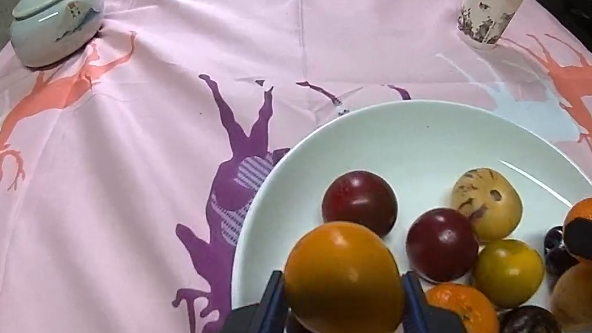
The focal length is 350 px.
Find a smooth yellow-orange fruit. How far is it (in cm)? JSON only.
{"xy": [346, 281], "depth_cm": 9.9}
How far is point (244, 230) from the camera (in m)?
0.163
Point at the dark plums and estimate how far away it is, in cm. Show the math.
Location: (358, 202)
Endpoints: (326, 191), (397, 210)
Apparent span = sqrt((397 - 326)^2 + (210 - 191)^2) = 73 px
Physical span: about 3.8 cm
Depth = focal length * physical span / apparent span = 350 * 3.8 / 73 = 18.2 cm
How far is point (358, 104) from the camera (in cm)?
26.9
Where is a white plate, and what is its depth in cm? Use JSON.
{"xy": [400, 136], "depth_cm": 23.0}
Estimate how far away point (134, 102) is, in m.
0.255
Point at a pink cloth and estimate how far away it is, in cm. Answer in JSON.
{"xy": [116, 199], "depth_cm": 19.8}
